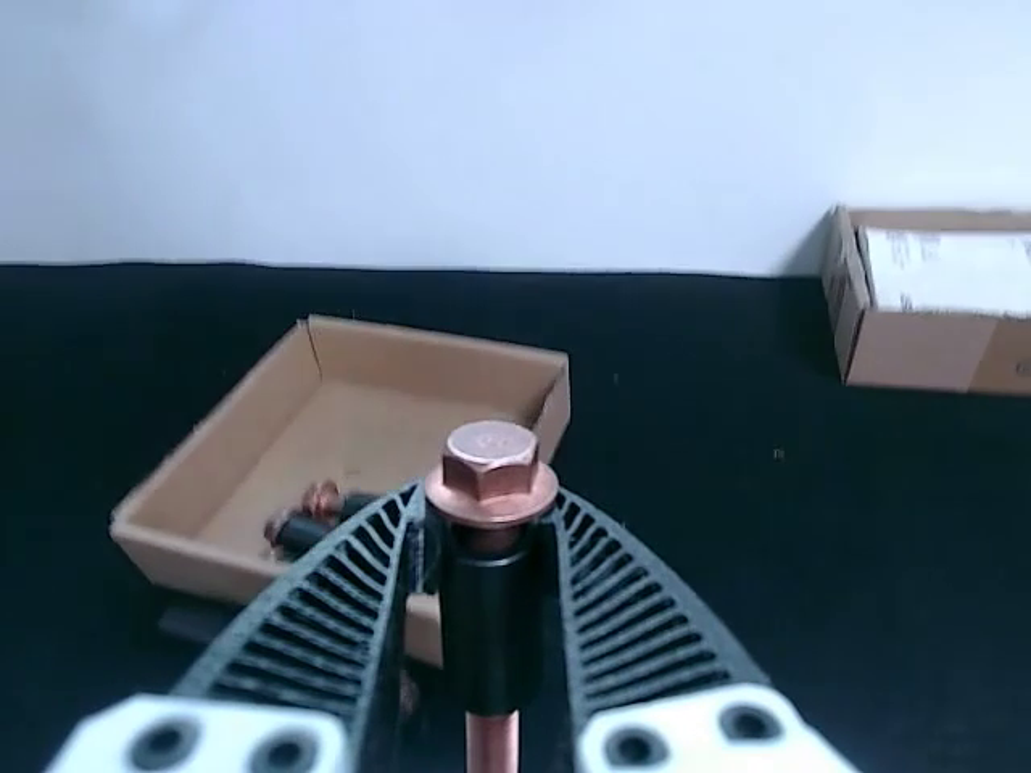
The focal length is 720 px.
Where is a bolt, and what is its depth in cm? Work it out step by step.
Location: (493, 469)
Opposite edges: (442, 460), (537, 460)
Size in the image = 537 − 442 = 95 px
Physical size ≈ 1.6 cm
Distance from the camera = focal length × physical size / size in the image = 720 × 1.6 / 95 = 12.1 cm
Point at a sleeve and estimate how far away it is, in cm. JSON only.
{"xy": [488, 620], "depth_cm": 12.5}
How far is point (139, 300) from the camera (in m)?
0.55
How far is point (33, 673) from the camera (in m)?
0.31
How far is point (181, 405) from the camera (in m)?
0.45
